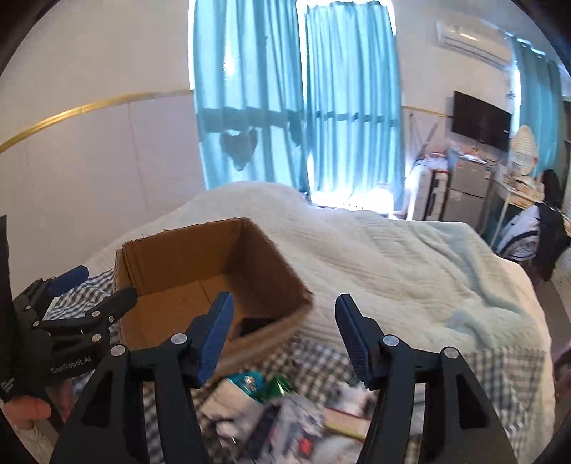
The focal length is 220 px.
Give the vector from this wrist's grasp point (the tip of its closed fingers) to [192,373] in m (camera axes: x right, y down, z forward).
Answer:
(-0.034, 0.011, -0.067)

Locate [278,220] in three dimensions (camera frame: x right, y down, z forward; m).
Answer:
(-0.021, -0.057, 0.680)

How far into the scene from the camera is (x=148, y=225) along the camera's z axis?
23.04 inches

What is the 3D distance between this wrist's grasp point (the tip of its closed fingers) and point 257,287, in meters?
0.33

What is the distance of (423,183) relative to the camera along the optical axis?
1.53m

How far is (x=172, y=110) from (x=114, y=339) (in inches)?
31.15

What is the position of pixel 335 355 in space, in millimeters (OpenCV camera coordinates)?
(85, 195, 327)

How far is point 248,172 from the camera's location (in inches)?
52.11

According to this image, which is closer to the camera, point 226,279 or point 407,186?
point 226,279

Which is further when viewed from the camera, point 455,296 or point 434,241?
point 434,241

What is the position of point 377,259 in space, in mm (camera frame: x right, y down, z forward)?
(247, 54, 555)

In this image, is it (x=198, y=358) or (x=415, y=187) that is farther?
(x=415, y=187)

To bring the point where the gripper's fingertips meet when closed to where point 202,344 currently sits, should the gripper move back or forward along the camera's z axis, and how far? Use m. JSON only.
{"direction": "back", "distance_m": 0.053}

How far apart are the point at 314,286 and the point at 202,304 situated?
0.24m

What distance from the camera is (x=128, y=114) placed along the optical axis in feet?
1.65

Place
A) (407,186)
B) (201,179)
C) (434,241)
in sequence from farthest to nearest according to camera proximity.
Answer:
(407,186) → (201,179) → (434,241)

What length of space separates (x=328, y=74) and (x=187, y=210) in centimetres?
209.2

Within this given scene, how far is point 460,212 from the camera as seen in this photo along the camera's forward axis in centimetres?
148.3

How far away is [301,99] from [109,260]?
6.082 ft

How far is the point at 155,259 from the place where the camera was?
0.35 m

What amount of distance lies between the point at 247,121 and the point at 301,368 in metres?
1.29

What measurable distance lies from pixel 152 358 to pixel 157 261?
35.3 cm

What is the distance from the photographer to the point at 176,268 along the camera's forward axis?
15.61 inches

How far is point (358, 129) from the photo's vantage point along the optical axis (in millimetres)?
1960

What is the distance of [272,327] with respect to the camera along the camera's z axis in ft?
0.88

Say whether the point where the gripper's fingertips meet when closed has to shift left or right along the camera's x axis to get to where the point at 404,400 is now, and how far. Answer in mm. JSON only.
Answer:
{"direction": "right", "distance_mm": 35}

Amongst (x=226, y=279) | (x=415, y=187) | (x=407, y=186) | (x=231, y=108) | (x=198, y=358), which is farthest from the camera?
(x=407, y=186)
